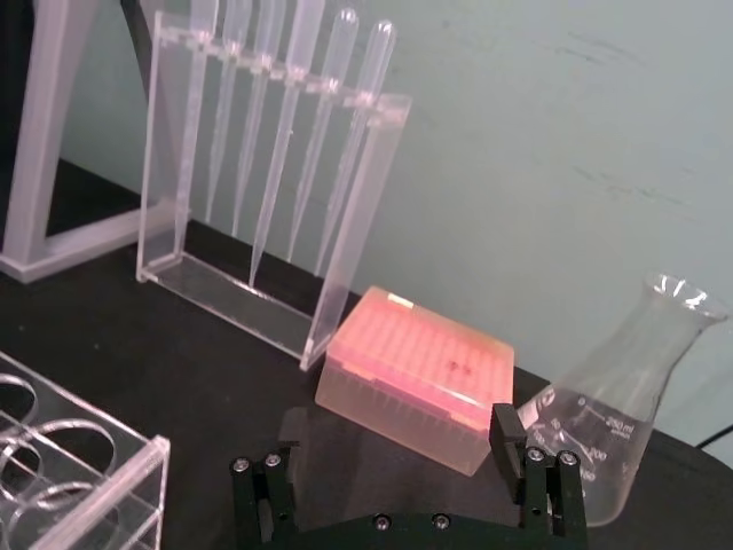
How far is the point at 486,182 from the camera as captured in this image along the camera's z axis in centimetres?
65.4

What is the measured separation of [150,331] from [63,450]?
0.349ft

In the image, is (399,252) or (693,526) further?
(399,252)

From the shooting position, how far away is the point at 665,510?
30.5 centimetres

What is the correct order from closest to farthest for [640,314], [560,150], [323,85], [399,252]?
[640,314] → [323,85] → [560,150] → [399,252]

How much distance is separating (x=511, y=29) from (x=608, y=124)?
17.4 cm

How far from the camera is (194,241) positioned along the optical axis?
0.429 meters

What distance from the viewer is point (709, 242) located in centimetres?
59.6

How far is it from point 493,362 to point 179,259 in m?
0.260

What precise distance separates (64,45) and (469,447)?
0.339 m

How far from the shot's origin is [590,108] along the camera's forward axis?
1.890 ft

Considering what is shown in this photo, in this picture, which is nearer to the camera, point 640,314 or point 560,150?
point 640,314

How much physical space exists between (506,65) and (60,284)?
1.833ft

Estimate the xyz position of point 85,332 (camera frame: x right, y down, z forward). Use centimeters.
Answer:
(-18.2, 3.7, 29.0)

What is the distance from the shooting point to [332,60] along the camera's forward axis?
10.24 inches

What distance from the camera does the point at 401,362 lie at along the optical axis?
270mm

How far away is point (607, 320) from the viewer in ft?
2.241

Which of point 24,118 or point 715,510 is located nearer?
point 24,118

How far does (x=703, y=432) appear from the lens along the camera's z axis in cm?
71.0

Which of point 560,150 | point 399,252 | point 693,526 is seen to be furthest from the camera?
point 399,252

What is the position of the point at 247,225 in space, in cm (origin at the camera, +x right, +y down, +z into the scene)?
(-21.1, -9.1, 80.8)

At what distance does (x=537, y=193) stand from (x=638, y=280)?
19.4 centimetres

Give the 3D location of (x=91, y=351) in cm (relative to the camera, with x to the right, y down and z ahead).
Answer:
(-17.1, 4.7, 27.9)
